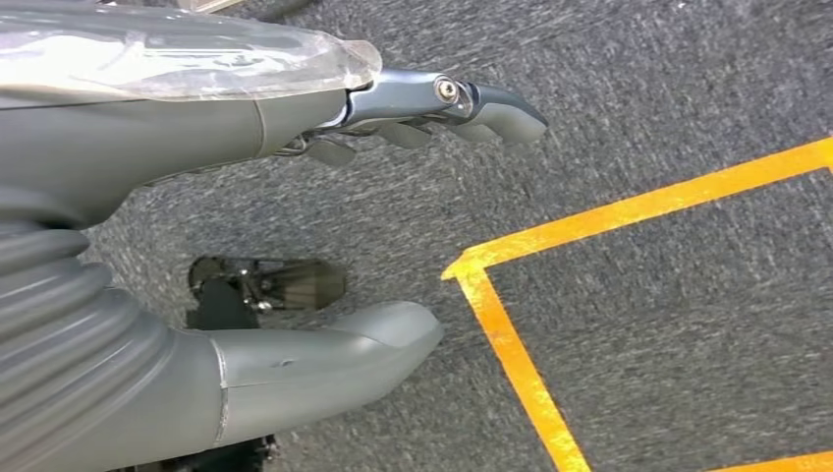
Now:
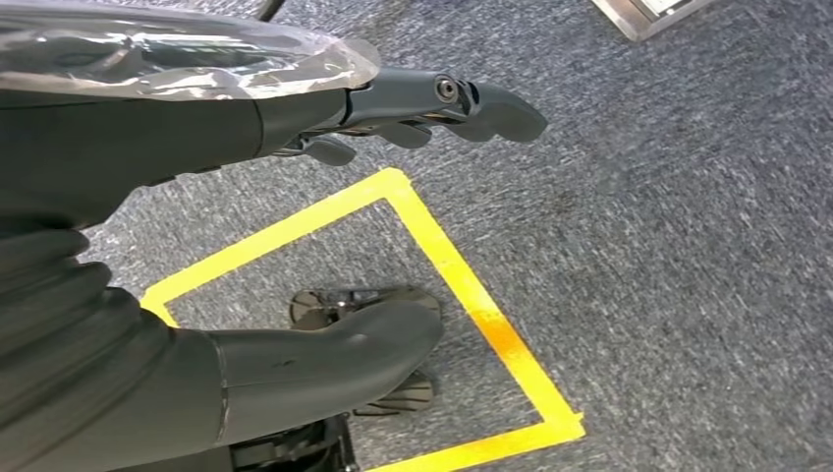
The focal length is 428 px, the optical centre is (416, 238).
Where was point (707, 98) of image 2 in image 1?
[670, 138]
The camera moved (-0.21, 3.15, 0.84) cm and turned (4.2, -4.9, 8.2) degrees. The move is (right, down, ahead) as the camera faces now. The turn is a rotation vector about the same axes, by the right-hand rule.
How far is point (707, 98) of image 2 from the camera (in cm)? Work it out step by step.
Same point in image 1: (670, 138)
Lens distortion: small
Corrected for the turn = (670, 138) rotated by (-4.2, 4.9, -8.2) degrees = (701, 127)
Shift in y = 127 - 98 = 29 px
Pixels from centre = 127 - 238 = -111 px
Depth = (focal length * move down - pixels from centre * move ahead) / shift = (428 * 3.15 - (-111) * 0.84) / 29 = (1348.2 - (-93.24)) / 29 = 1441.44 / 29 = 49.7 cm
